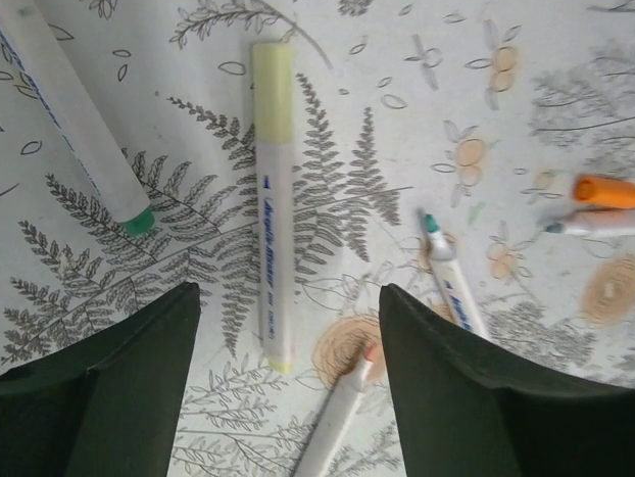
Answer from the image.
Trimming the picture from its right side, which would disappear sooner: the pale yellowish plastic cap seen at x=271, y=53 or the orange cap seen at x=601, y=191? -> the orange cap
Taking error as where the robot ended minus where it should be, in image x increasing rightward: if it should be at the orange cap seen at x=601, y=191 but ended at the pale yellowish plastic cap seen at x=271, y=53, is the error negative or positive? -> negative
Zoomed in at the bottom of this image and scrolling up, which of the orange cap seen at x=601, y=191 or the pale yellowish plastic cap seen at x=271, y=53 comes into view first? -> the orange cap
